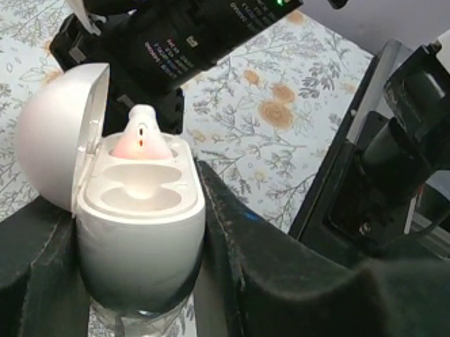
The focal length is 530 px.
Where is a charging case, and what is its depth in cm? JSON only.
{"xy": [138, 209], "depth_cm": 9.7}
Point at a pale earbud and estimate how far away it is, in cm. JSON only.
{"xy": [141, 142], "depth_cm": 12.1}
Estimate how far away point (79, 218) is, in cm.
9.9
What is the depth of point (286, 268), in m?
0.07
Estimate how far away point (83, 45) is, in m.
0.31
